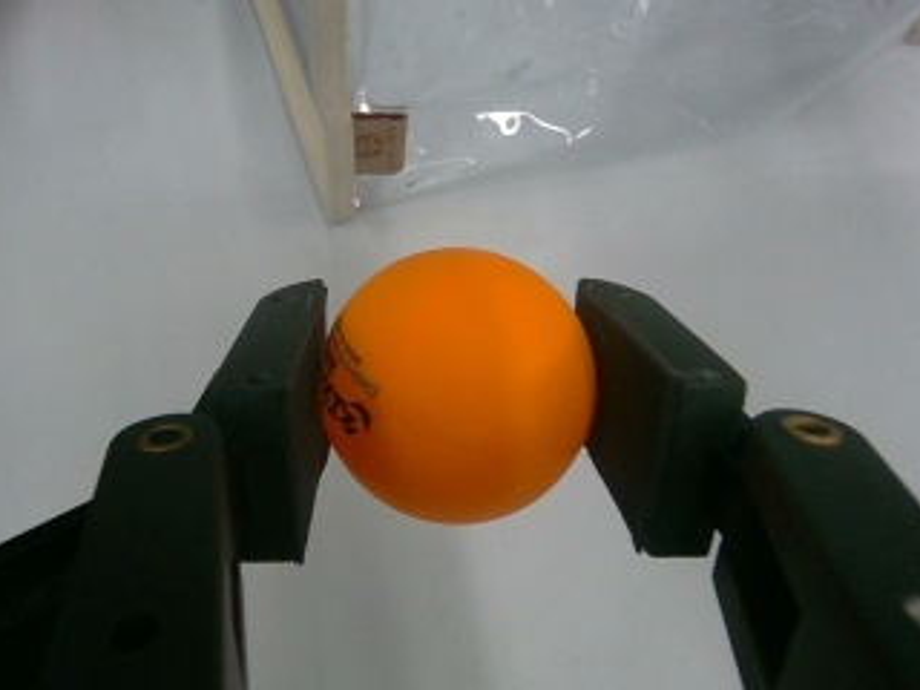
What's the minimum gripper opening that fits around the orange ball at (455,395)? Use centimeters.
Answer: 4.0 centimeters
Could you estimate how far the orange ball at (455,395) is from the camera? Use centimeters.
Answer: 8.6 centimeters
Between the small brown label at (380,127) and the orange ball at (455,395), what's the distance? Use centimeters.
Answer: 13.5 centimeters
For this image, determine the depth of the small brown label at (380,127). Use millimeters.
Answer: 197 millimeters
